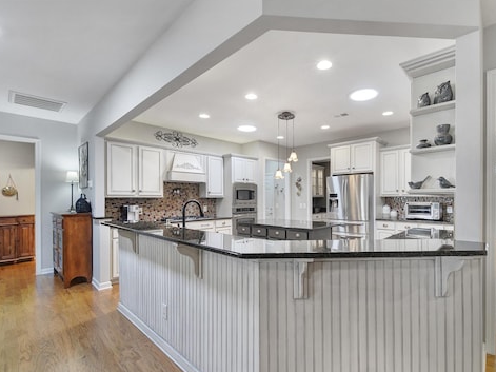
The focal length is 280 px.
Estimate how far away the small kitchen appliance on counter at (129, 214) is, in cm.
442.2
